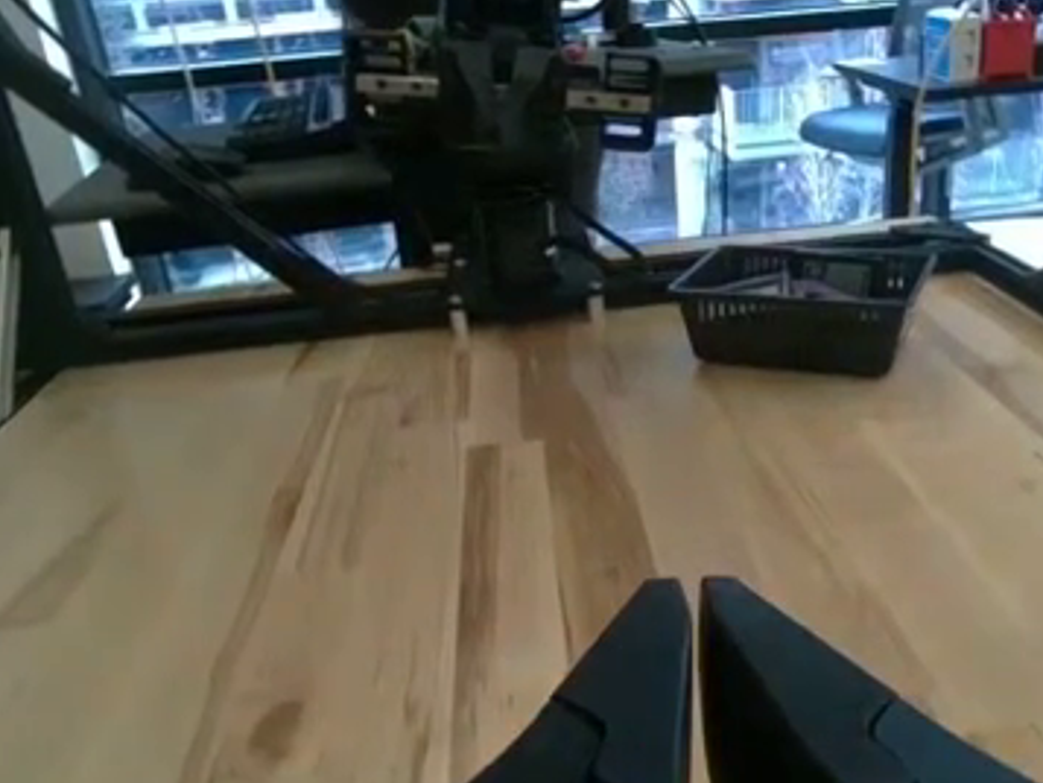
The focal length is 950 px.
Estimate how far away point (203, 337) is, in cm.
73.1
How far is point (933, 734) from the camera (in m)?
0.069
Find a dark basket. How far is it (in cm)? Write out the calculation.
Position in the image: (752, 331)
Edge pixels: (681, 309), (906, 312)
Apparent size = √((906 − 681)² + (312 − 309)²) = 225 px
Actual size ≈ 14.2 cm
Distance = focal length × actual size / apparent size = 950 × 14.2 / 225 = 60.0 cm
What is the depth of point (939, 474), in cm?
48.5
